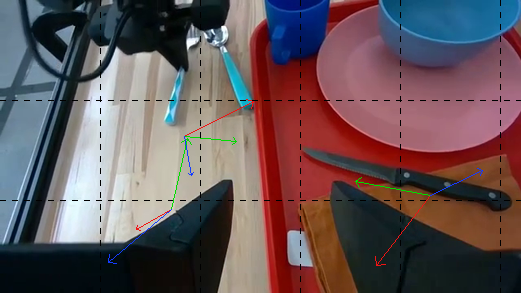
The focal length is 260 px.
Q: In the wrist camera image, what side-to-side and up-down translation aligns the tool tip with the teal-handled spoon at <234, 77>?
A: left: 5.2 cm, up: 2.1 cm
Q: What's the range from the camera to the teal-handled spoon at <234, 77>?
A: around 38.8 cm
